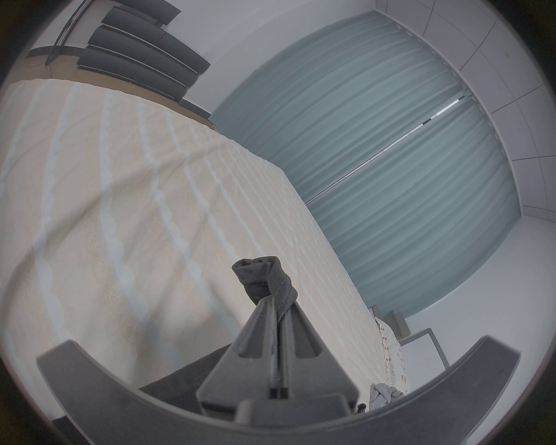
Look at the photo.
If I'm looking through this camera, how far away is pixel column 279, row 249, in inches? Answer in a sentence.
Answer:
The estimated depth of pixel column 279, row 249 from the camera is 14.6 in.
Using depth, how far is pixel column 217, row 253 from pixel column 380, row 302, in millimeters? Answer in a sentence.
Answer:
The distance separating pixel column 217, row 253 and pixel column 380, row 302 is roughly 1805 mm.
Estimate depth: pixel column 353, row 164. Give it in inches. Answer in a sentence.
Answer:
The z-distance from the camera to pixel column 353, row 164 is 47.1 in.
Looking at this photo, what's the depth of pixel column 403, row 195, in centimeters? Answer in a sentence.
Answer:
From where the picture was taken, pixel column 403, row 195 is about 107.6 cm away.
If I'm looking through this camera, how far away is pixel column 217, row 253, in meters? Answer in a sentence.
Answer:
The depth of pixel column 217, row 253 is 0.209 m.
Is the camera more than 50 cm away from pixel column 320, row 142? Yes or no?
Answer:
yes
